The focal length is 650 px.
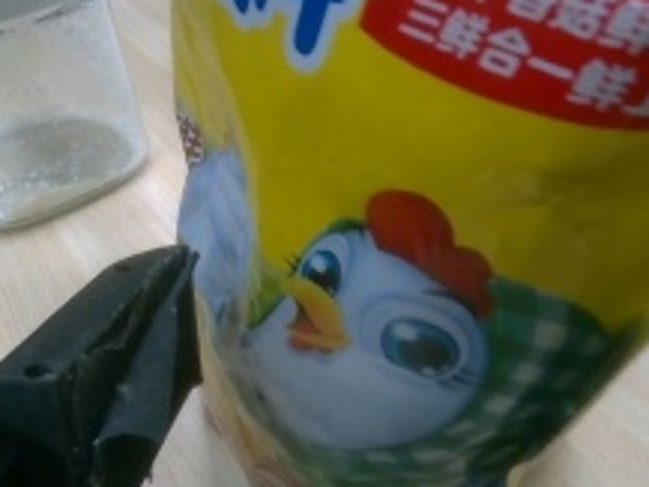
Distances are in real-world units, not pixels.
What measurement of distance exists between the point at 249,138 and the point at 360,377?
0.109 feet

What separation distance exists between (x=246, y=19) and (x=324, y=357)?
0.040 m

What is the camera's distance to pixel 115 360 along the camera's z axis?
0.071 m

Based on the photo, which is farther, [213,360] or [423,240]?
[213,360]

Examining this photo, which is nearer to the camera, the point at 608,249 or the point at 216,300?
the point at 608,249

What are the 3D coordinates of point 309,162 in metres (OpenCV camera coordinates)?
(-0.001, -0.008, 0.063)

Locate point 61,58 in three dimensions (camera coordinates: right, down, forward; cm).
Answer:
(-7.8, -5.6, 20.1)

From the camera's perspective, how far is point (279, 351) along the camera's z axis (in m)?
0.086

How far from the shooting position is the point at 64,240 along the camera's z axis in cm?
21.4

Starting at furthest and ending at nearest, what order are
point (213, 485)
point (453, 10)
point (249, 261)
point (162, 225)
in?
point (162, 225)
point (213, 485)
point (249, 261)
point (453, 10)

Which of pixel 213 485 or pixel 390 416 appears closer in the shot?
pixel 390 416

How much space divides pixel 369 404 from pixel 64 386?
0.036 metres

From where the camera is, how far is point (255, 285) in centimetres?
7.2

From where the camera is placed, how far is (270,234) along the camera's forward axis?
65mm

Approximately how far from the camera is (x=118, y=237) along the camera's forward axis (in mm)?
213

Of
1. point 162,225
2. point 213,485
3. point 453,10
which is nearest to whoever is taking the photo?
point 453,10

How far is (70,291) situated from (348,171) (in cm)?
15.4

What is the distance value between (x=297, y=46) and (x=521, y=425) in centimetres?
5.1

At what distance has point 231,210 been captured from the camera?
0.074 m

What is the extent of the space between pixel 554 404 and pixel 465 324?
18mm

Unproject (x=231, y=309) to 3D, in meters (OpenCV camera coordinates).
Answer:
(-0.011, 0.008, 0.079)

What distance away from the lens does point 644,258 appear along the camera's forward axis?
0.192 ft

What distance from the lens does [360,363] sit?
0.254 feet
